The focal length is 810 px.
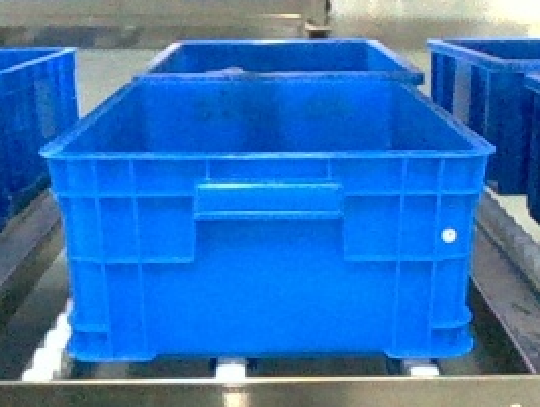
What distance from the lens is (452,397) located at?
1.816 feet

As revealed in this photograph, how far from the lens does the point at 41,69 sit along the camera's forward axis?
1.198m

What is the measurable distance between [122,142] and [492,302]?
393 millimetres

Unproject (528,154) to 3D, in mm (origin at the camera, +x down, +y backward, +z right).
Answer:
(-58, -1009, 320)

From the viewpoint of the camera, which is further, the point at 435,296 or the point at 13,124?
the point at 13,124

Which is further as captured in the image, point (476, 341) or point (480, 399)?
point (476, 341)

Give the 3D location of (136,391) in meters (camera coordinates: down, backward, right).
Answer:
(0.130, -0.549, -0.091)

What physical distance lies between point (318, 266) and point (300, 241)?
0.024m

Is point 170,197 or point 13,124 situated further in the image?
point 13,124

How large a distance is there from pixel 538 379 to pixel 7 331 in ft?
1.589

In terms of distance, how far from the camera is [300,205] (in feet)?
1.840

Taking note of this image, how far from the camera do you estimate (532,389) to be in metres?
0.553

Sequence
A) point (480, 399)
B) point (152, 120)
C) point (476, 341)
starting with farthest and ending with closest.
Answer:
point (152, 120) > point (476, 341) > point (480, 399)

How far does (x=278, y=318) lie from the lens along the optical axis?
0.605 meters

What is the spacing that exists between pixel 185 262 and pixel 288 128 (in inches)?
16.64

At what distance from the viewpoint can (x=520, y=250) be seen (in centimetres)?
89.5

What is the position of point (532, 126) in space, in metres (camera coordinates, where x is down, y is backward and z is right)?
(-0.089, -0.967, 0.311)

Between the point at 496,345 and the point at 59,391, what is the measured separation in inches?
13.71

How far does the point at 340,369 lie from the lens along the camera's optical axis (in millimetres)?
638

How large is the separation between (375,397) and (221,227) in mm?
161

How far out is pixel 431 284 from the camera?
1.962 ft

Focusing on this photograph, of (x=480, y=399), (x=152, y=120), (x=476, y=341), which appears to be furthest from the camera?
(x=152, y=120)

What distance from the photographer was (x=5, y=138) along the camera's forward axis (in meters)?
1.021
